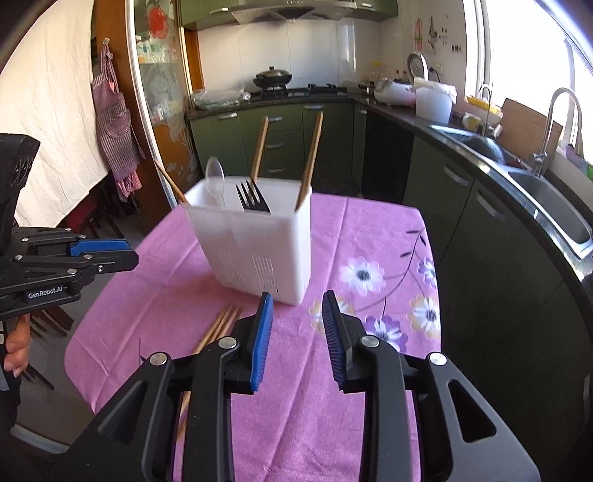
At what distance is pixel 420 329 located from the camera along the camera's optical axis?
262mm

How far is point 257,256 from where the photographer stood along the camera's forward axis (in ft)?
0.827

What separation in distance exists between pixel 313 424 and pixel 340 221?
352 millimetres

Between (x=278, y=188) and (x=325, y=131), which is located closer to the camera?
(x=278, y=188)

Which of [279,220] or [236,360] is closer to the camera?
[236,360]

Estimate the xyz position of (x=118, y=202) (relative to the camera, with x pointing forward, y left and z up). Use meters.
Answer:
(1.887, 1.887, 0.448)

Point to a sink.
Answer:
(549, 193)

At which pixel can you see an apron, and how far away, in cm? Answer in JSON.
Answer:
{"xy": [115, 126], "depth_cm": 85.0}

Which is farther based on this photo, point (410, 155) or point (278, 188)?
point (410, 155)

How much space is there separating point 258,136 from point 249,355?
1789 millimetres

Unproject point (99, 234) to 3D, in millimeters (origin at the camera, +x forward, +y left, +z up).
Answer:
(1728, 2023, 110)

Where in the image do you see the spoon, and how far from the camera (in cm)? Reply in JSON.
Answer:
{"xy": [216, 178], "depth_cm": 26.9}

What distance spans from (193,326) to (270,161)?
5.530 feet

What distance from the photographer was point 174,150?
4.303 feet

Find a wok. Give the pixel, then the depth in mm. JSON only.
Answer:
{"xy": [272, 78], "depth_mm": 1423}

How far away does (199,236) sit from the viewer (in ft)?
0.865

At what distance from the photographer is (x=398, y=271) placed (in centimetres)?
33.8

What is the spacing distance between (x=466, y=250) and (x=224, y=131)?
171.2cm

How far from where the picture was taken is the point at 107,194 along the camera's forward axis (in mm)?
1580

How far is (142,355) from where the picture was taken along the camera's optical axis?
0.823 feet

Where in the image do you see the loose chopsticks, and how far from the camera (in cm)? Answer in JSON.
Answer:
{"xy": [219, 326], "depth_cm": 28.9}

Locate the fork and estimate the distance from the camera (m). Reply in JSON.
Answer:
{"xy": [254, 198], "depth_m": 0.257}

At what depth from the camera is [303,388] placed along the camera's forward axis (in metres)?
0.225
